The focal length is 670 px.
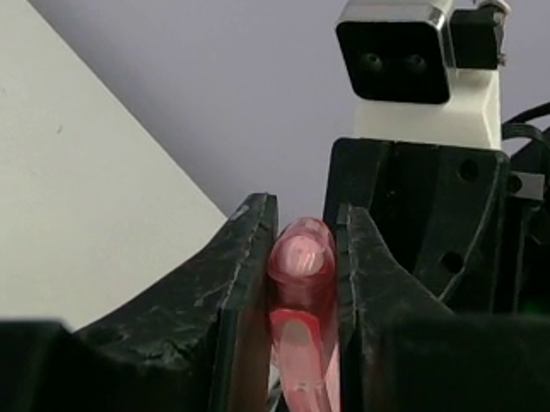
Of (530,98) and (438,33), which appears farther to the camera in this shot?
(530,98)

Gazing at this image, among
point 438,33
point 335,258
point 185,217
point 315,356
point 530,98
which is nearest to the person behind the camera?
point 335,258

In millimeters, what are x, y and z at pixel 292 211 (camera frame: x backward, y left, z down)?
(-818, -23, 5)

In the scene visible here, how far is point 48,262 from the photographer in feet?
1.896

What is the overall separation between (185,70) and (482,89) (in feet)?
1.986

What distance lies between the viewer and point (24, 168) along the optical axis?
0.629 m

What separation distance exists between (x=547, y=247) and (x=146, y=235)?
45.8 cm

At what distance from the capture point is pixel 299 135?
786mm

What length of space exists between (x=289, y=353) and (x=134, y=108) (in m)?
0.761

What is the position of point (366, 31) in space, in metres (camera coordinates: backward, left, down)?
(-0.246, -0.034, -0.065)

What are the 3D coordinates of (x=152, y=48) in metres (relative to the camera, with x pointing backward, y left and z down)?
(-0.822, 0.149, -0.193)

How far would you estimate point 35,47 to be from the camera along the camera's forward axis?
0.766 metres

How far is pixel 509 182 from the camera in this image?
0.786 ft

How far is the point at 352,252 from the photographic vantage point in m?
0.109

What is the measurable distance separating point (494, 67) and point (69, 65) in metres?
0.640

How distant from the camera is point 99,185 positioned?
0.686 m

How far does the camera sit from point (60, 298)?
56.1 centimetres

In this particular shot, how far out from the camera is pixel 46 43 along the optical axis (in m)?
0.788

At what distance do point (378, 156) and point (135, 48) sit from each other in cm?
64.5

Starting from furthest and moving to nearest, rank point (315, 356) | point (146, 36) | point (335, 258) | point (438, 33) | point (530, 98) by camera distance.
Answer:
point (146, 36)
point (530, 98)
point (438, 33)
point (315, 356)
point (335, 258)

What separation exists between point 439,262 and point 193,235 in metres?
0.538

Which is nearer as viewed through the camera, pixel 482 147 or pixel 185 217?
pixel 482 147

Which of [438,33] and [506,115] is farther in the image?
[506,115]
